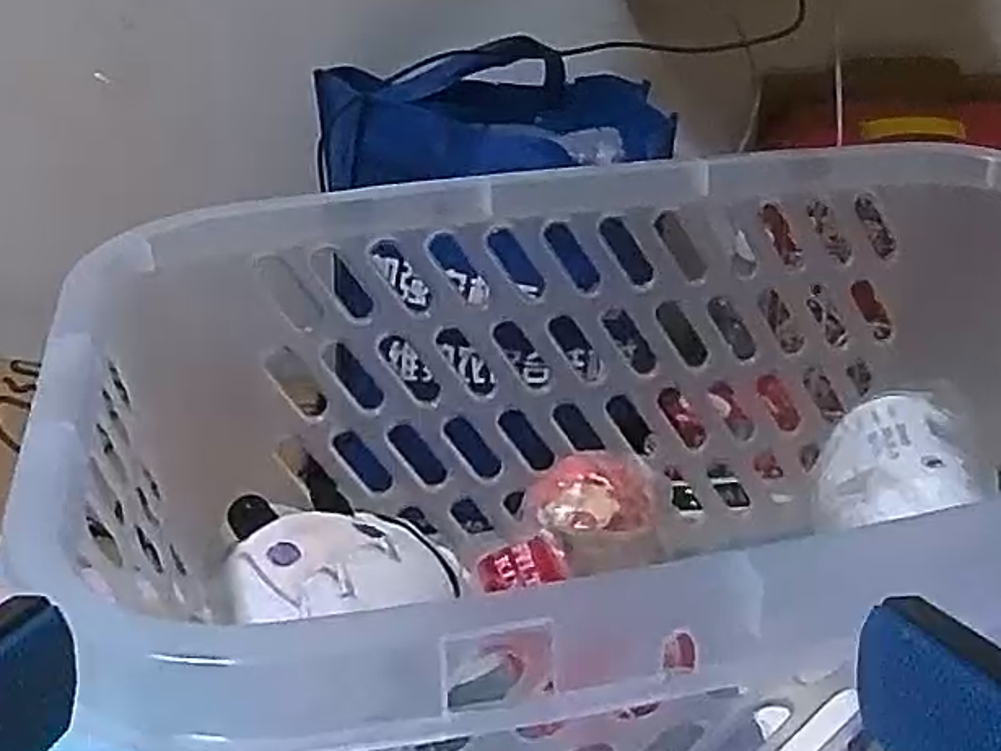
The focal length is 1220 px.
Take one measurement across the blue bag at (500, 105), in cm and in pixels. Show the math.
Actual size ≈ 26.5 cm
Edge pixels: (317, 124), (649, 91)
Apparent size = √((649 − 317)² + (124 − 91)²) = 334 px
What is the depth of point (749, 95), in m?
1.00
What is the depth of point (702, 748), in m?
0.20
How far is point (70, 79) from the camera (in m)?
0.92
